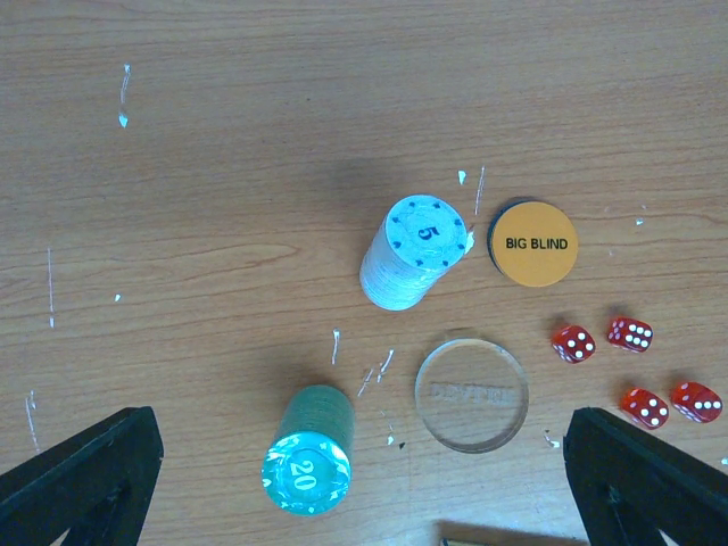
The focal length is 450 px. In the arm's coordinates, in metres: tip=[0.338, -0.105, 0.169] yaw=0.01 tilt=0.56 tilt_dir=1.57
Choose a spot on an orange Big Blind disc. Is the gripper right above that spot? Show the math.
Orange Big Blind disc: pixel (535, 241)
Going straight down, the gripper lands at: (362, 371)
Gap right in the image ≈ 0.098 m
Gap up in the image ≈ 0.072 m
Image right, in the arm's axes = (cos(yaw), sin(yaw)) = (cos(0.01), sin(0.01)) = (1.000, 0.010)
Image up, in the arm's axes = (-sin(yaw), cos(yaw)) = (-0.010, 1.000)
Move = gap right · image right + gap up · image up = 0.098 · (1.000, 0.010) + 0.072 · (-0.010, 1.000) = (0.097, 0.073) m
Target = tip + move = (0.338, -0.105) + (0.097, 0.073) = (0.435, -0.032) m
Length of the move = √(0.097² + 0.073²) = 0.121 m
Lined up (within 0.02 m)? 0.121 ≥ 0.02, so no
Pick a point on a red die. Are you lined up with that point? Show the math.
Red die: pixel (694, 398)
Going straight down, the gripper lands at: (362, 371)
Gap right in the image ≈ 0.176 m
Gap up in the image ≈ -0.014 m
Image right, in the arm's axes = (cos(yaw), sin(yaw)) = (cos(0.01), sin(0.01)) = (1.000, 0.010)
Image up, in the arm's axes = (-sin(yaw), cos(yaw)) = (-0.010, 1.000)
Move = gap right · image right + gap up · image up = 0.176 · (1.000, 0.010) + (-0.014) · (-0.010, 1.000) = (0.176, -0.012) m
Target = tip + move = (0.338, -0.105) + (0.176, -0.012) = (0.514, -0.117) m
Length of the move = √(0.176² + (-0.012)²) = 0.176 m
Lined up (within 0.02 m)? 0.176 ≥ 0.02, so no
